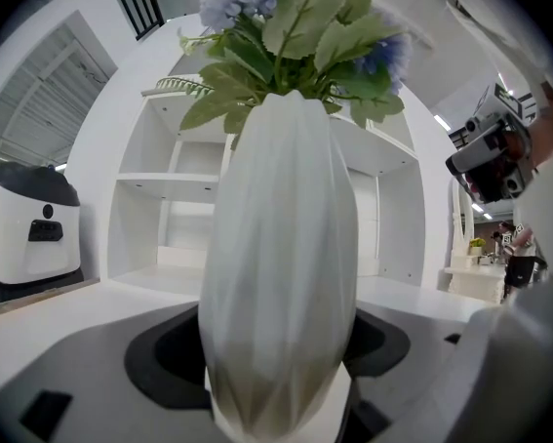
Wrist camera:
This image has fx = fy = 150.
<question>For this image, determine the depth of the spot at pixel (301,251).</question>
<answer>About 6.3 centimetres</answer>
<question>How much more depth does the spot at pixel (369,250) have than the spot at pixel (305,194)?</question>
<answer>About 57.1 centimetres</answer>
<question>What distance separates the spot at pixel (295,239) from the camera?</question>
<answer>About 6.5 centimetres</answer>
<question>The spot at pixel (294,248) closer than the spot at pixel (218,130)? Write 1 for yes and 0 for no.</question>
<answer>1</answer>
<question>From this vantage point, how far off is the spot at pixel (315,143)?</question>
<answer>About 7.9 centimetres</answer>
